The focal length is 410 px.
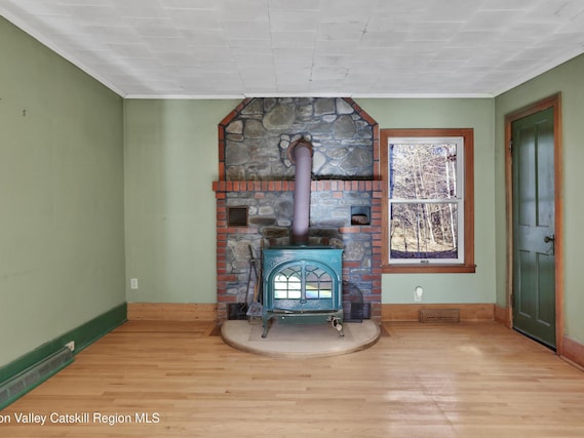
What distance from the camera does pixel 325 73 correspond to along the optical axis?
3.66 metres

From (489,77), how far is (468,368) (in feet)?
8.63

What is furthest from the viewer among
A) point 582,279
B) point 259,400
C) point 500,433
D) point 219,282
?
point 219,282

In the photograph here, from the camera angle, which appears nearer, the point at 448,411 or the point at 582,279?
the point at 448,411

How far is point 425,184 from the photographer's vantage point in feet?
14.6

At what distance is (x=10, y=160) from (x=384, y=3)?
2.56m

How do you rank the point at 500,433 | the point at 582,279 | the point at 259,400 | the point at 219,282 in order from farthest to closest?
1. the point at 219,282
2. the point at 582,279
3. the point at 259,400
4. the point at 500,433

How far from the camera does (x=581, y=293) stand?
10.2 feet

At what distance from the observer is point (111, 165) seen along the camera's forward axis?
4.13 metres

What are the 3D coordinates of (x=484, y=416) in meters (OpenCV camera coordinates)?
(1.15, 1.18, 2.40)

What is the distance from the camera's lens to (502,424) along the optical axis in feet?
7.62

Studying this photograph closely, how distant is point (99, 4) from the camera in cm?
242

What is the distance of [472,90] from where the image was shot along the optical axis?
4.23 meters

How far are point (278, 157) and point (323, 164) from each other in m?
0.50

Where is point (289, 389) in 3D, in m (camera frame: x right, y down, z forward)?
(-0.01, 1.17, 2.79)

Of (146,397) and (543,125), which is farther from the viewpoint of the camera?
(543,125)

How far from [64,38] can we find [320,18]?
73.4 inches

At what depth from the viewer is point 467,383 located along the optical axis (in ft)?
9.39

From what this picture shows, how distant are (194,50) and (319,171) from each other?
1.83 metres

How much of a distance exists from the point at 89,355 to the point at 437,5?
3679 millimetres

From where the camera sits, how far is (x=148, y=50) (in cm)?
315

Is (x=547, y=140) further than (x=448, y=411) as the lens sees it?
Yes

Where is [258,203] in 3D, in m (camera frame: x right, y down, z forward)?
(-0.36, -0.17, 4.36)
